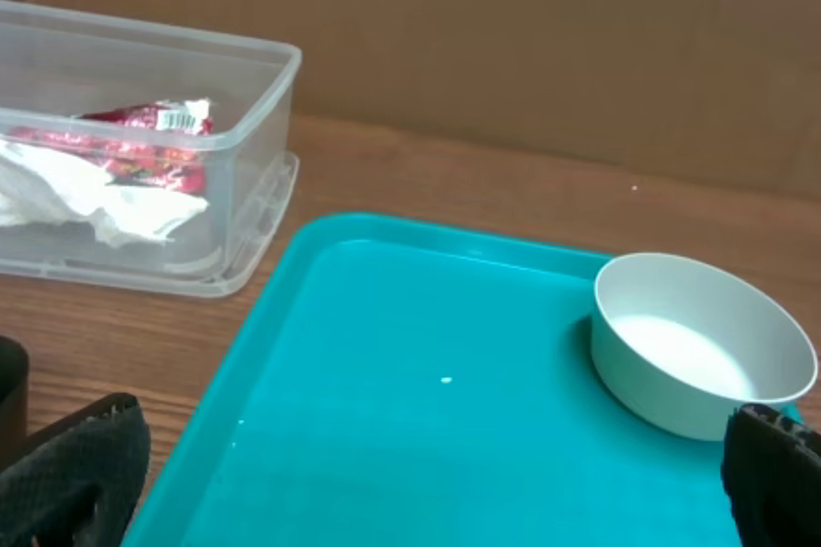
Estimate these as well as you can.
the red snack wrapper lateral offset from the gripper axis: Left: 6.2 inches
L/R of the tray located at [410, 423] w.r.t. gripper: Left
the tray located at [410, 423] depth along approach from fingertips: 6.0 inches
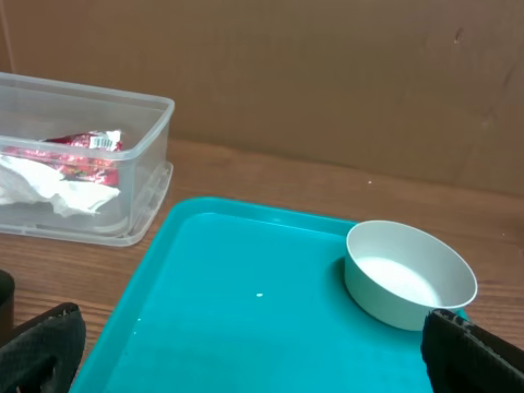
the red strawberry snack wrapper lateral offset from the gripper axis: Left: 6.2 inches
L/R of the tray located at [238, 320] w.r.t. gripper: Left
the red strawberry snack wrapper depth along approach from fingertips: 9.0 inches
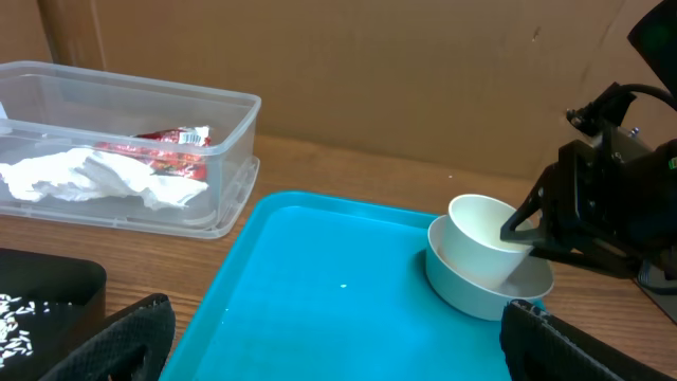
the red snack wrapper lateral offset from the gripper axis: Left: 6.2 inches
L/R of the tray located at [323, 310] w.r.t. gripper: Left
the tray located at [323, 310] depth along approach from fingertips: 6.0 inches
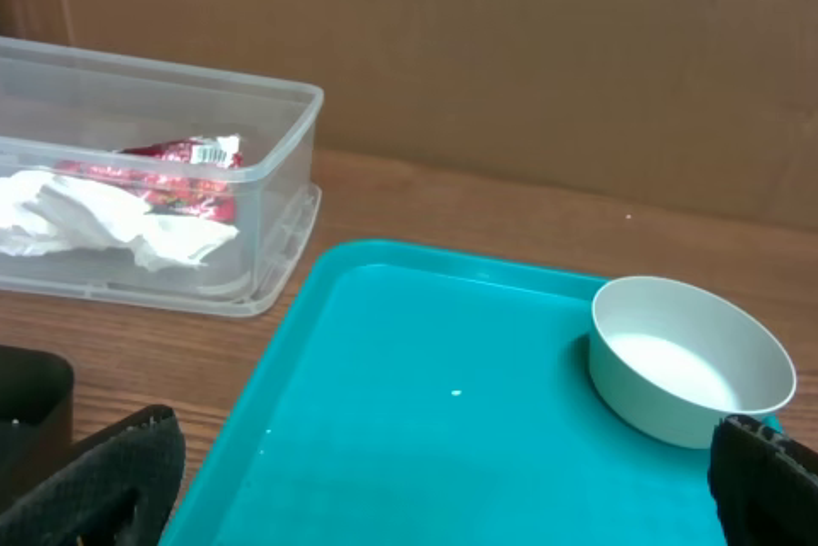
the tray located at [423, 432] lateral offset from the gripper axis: Left: 0.6 inches
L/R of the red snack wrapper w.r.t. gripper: Left
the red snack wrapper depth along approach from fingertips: 9.0 inches
